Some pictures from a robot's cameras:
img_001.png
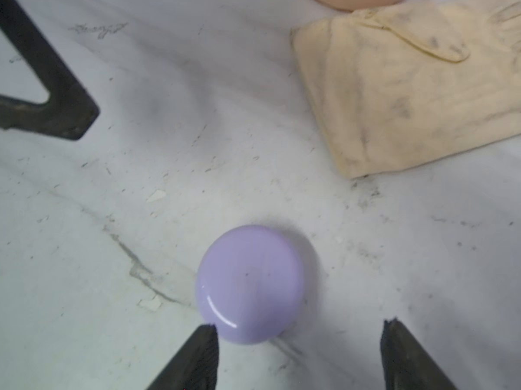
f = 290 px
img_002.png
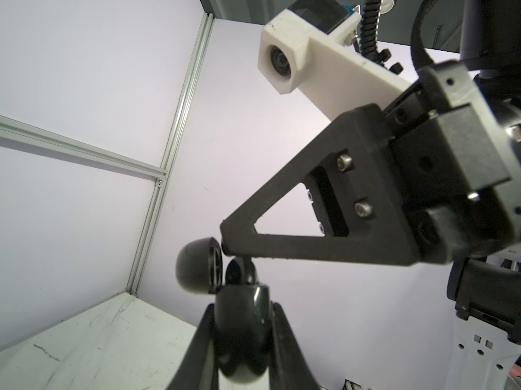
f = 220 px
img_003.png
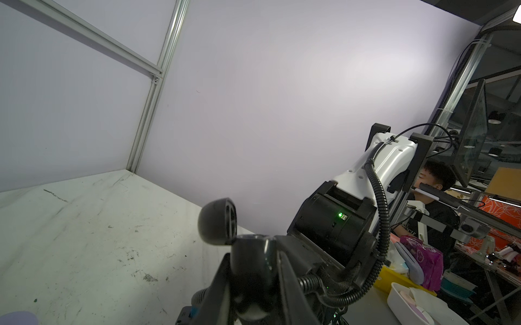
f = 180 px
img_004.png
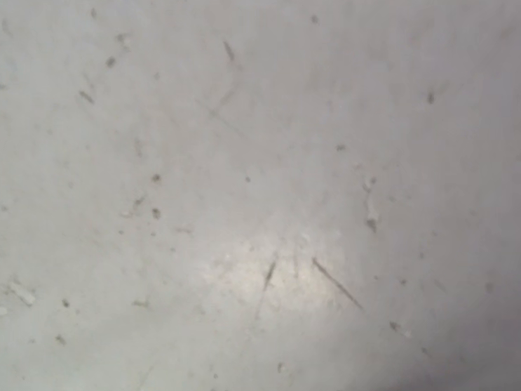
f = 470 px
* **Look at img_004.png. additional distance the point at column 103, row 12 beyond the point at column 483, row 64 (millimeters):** 23
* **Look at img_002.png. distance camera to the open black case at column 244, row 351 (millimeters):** 71
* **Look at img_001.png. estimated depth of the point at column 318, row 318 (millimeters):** 142
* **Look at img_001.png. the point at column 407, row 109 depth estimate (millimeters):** 182
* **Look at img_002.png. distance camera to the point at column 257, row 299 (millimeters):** 77
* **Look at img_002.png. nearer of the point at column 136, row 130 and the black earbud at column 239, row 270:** black earbud at column 239, row 270
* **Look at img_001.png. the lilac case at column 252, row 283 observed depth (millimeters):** 134
